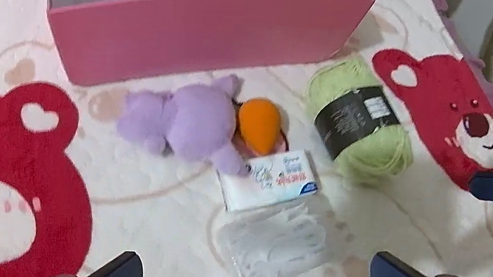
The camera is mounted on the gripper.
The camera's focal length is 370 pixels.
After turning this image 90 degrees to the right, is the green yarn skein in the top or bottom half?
bottom
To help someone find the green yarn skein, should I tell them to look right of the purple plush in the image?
yes
